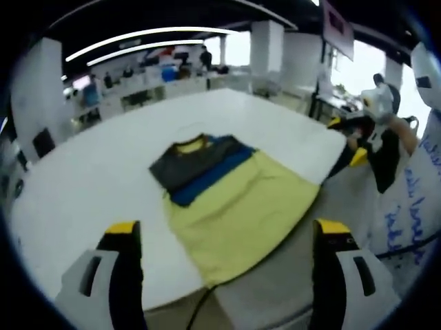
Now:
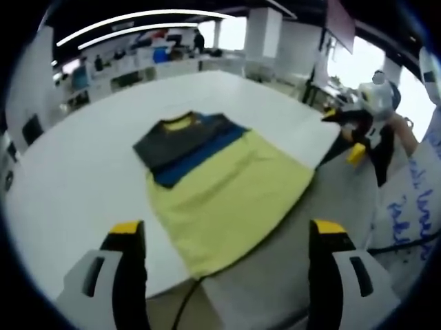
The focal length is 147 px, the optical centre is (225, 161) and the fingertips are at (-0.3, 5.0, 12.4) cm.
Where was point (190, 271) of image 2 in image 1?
[204, 281]
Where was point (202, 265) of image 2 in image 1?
[215, 275]
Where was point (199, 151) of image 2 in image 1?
[211, 172]
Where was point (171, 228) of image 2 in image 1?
[186, 244]
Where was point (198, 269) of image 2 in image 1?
[211, 279]
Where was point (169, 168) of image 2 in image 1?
[184, 188]
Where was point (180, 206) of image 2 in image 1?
[194, 223]
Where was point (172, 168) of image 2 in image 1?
[187, 188]
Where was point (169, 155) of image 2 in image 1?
[183, 176]
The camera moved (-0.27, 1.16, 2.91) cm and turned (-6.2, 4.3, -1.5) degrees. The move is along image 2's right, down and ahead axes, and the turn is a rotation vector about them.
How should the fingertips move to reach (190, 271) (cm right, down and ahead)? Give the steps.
In image 1: (204, 281)
Lens distortion: too large to triangulate
Estimated depth ≈ 17.6 cm
Right of the camera ≈ -5.5 cm
Down from the camera ≈ 17.3 cm
From the fingertips = (right, down, depth) − fingertips = (-5.5, 17.3, 17.6) − (-0.3, 5.0, 12.4) = (-5.2, 12.3, 5.2) cm
Between the fingers? no
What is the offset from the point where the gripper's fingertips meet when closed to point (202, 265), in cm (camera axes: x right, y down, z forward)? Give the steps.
In image 1: (215, 275)
Lens distortion: too large to triangulate
Estimated depth ≈ 18.6 cm
Right of the camera ≈ -3.5 cm
Down from the camera ≈ 16.3 cm
From the fingertips = (right, down, depth) − fingertips = (-3.5, 16.3, 18.6) − (-0.3, 5.0, 12.4) = (-3.2, 11.3, 6.2) cm
Between the fingers? no
